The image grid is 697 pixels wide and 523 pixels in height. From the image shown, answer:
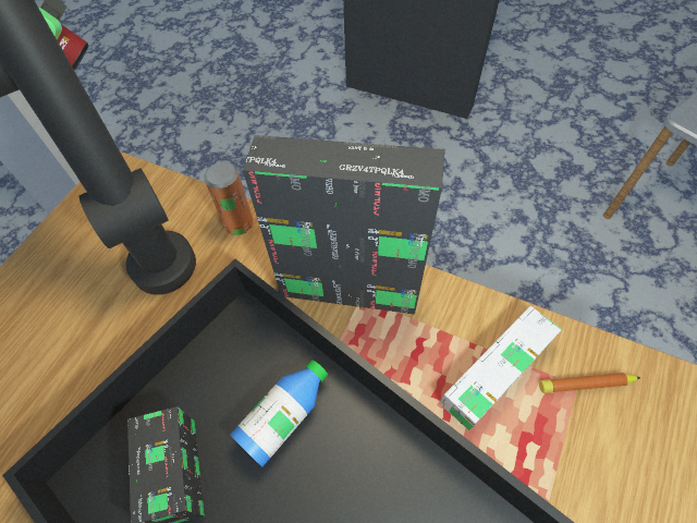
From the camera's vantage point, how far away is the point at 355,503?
0.615 metres

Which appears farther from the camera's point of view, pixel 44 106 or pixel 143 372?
pixel 143 372

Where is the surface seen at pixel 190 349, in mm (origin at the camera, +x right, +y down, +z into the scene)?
(-240, 133, 725)

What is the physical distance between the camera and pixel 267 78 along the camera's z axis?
2.337 m

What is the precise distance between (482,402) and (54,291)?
69.2 centimetres

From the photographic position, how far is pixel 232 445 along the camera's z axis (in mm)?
652

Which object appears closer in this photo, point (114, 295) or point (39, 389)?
point (39, 389)

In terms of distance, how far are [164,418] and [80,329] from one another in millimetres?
266

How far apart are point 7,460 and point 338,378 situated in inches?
18.78

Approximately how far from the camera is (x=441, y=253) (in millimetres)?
1799

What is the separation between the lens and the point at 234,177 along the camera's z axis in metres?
0.731

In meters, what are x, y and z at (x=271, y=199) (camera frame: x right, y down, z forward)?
(-0.088, -0.071, 0.556)

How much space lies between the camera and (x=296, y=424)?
632mm

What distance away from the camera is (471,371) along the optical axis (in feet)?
2.157

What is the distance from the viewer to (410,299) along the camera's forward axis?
71.1 cm

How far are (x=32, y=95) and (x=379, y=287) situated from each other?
48.6 cm

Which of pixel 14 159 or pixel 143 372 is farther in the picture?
pixel 14 159

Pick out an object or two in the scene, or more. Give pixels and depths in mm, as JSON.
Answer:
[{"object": "marker", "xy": [586, 382], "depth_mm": 676}, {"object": "box", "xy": [345, 218], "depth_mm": 566}, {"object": "can", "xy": [229, 197], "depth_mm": 746}]
